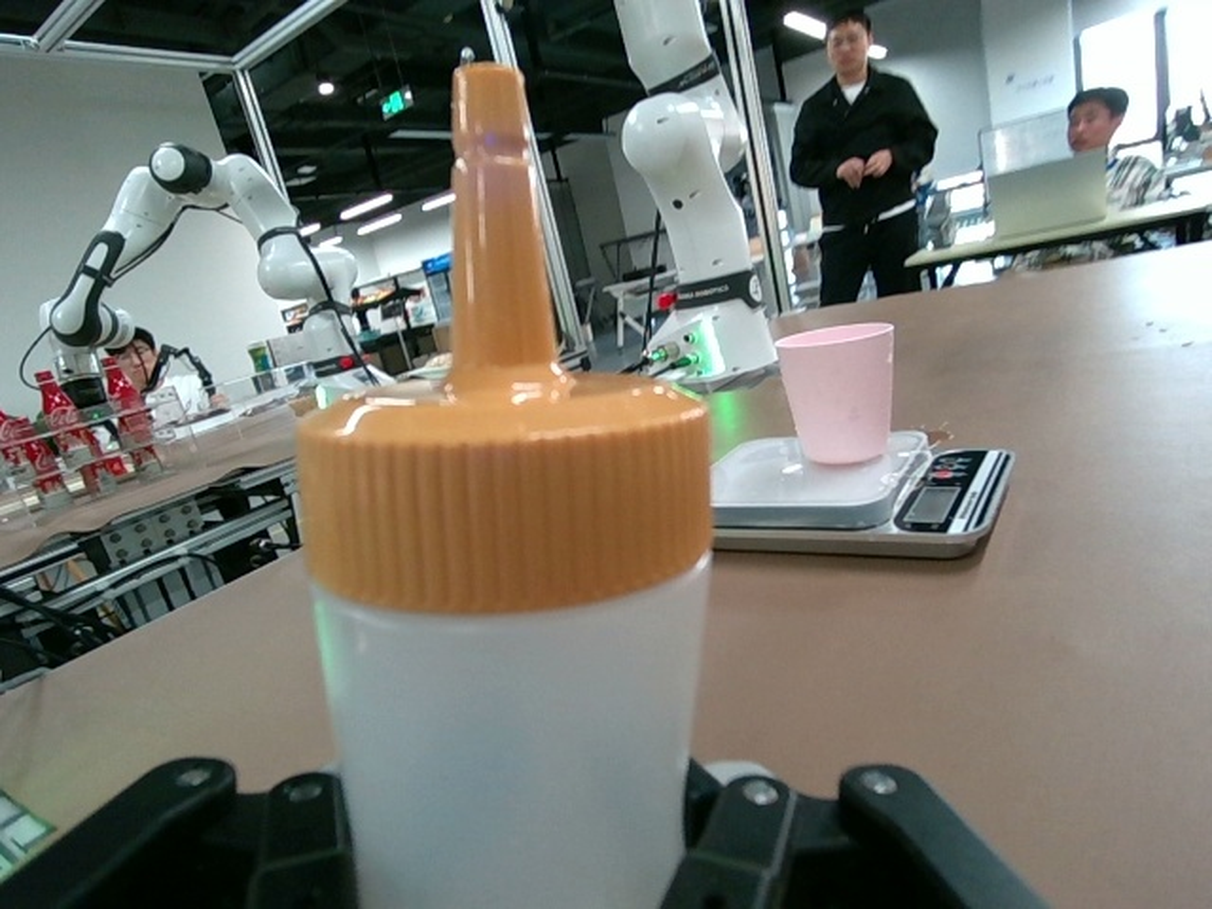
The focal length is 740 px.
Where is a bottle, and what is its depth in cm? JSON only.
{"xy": [506, 625], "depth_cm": 7.7}
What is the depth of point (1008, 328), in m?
0.98
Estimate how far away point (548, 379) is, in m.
0.09
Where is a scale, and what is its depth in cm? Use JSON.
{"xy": [911, 502], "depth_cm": 44.3}
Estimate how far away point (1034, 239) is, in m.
2.19
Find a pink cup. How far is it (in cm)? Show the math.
Location: (836, 368)
Opposite edges: (788, 393), (891, 393)
Span in the image = 891 − 788 = 103 px
Physical span ≈ 6.5 cm
Depth = focal length × physical span ÷ span in the image = 740 × 6.5 ÷ 103 = 46.7 cm
